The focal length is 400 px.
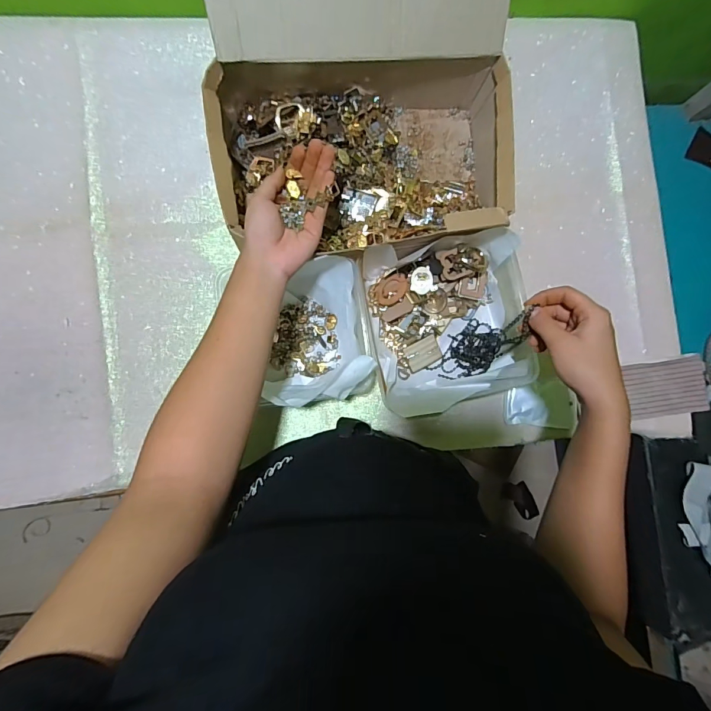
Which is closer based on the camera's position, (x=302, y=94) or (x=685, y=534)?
(x=302, y=94)

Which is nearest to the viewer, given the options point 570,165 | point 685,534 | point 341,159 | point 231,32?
point 231,32

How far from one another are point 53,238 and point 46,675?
49.8 cm

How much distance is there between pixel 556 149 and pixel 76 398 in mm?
723

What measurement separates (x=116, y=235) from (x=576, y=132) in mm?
648

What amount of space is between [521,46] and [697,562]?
0.89m

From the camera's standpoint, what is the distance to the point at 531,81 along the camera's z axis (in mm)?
554

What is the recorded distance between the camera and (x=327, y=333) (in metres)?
0.52

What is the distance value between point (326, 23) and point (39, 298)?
46.2 centimetres

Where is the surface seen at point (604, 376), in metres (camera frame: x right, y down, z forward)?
(0.216, 0.017, 0.330)

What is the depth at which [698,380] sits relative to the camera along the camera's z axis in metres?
0.52

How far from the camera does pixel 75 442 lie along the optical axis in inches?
20.08

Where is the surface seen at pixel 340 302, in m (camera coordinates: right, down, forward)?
(-0.016, -0.068, 0.501)

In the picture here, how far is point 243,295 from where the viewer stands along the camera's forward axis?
0.37 m

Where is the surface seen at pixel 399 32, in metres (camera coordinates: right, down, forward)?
(0.050, -0.353, 0.421)

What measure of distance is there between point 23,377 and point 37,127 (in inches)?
12.26

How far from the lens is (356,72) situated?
1.517 feet

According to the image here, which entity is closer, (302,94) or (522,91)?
(302,94)

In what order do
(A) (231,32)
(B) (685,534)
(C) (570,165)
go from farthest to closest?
1. (B) (685,534)
2. (C) (570,165)
3. (A) (231,32)

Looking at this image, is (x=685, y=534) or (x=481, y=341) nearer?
(x=481, y=341)

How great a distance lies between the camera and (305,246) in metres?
0.40

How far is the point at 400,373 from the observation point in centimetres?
52.5

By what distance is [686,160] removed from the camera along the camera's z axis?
723 millimetres
